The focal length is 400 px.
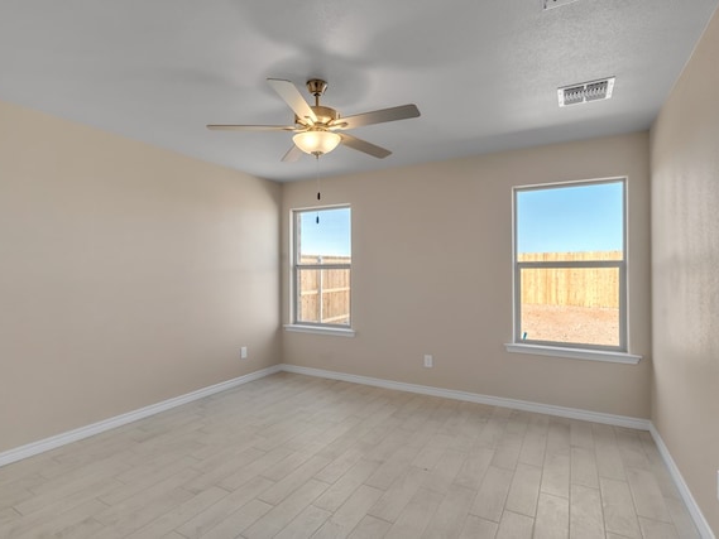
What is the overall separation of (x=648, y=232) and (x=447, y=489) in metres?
2.61

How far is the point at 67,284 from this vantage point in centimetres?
298

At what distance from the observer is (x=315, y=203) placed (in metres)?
4.96

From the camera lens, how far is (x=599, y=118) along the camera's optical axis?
3.05m

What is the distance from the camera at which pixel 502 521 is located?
2121 millimetres

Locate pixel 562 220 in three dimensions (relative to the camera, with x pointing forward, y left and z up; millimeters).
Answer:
(3731, -1879, 457)

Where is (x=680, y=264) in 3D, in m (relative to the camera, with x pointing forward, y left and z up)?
(2.44, -1.92, 0.03)

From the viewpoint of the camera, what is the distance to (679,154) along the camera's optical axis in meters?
2.45

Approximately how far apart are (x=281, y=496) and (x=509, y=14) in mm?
2790

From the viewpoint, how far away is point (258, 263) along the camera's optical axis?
483cm

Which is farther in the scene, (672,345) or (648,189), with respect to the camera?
(648,189)

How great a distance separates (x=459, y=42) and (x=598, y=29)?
2.13 feet

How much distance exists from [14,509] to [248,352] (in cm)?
262

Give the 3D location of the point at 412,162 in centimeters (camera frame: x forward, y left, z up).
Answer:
(422, -56, 114)

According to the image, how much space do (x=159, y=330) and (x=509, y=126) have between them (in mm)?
3566

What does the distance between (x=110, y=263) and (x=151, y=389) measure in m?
1.22

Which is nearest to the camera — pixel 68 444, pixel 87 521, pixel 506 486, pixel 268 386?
pixel 87 521

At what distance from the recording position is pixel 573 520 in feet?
7.05

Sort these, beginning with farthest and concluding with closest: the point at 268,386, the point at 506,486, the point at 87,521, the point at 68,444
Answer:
the point at 268,386 > the point at 68,444 > the point at 506,486 > the point at 87,521

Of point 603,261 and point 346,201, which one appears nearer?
point 603,261

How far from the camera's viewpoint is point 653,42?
2.05 meters

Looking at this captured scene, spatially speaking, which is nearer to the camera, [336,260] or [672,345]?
[672,345]

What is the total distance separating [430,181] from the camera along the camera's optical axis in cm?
423
